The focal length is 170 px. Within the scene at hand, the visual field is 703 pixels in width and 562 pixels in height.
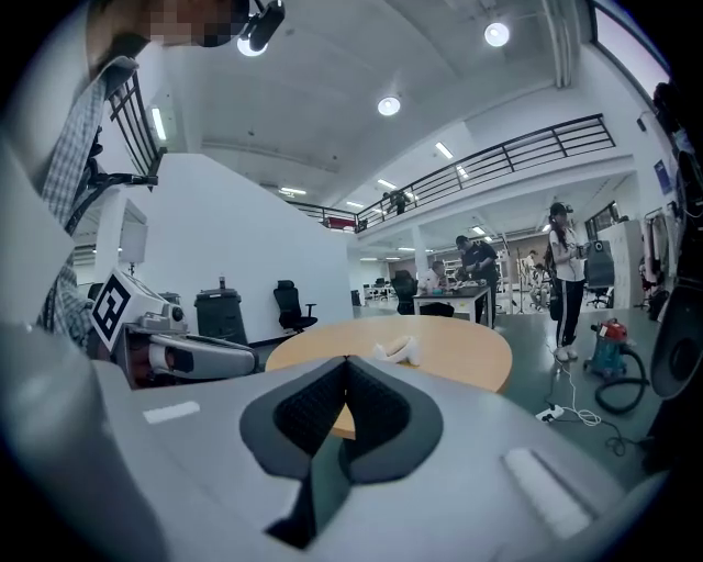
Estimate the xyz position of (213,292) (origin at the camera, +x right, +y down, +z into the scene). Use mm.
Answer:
(-1620, 184, 1618)

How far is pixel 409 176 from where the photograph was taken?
19.207ft

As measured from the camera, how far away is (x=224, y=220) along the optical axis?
2.178 m

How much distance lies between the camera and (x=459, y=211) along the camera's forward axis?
307.1 cm

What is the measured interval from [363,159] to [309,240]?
4.085 meters

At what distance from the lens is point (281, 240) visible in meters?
2.786

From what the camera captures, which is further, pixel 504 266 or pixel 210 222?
pixel 504 266

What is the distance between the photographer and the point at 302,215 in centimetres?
311.0

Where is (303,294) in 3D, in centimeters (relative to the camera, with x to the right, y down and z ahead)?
(-85.7, 32.3, 293.3)

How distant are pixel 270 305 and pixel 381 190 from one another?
661.2 cm

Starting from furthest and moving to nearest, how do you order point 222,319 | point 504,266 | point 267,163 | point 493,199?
point 267,163
point 504,266
point 493,199
point 222,319

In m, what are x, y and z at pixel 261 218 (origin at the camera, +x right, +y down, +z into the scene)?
(-1.545, -1.013, 2.587)

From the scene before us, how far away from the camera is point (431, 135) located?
3.396 meters

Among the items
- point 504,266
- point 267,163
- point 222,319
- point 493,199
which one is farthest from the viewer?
point 267,163

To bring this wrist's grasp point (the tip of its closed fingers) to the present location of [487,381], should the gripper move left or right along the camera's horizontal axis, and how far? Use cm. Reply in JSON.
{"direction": "right", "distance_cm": 33.9}

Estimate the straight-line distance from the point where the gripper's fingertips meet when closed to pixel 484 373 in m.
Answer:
0.465

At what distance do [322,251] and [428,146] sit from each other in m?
5.006

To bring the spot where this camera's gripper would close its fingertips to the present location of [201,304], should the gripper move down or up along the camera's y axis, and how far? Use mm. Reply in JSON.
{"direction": "down", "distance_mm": 264}

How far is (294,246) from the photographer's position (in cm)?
293.4

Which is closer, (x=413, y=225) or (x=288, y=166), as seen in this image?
(x=413, y=225)

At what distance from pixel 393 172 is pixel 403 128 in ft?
6.384

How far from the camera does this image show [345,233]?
17.650 feet

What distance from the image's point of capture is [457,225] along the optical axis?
403.7 cm

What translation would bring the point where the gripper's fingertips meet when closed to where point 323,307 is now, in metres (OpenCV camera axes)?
(-0.524, 0.549, 3.048)

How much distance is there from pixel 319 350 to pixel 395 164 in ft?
21.434

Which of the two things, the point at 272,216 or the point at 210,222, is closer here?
the point at 210,222

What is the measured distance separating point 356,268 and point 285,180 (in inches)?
177.56
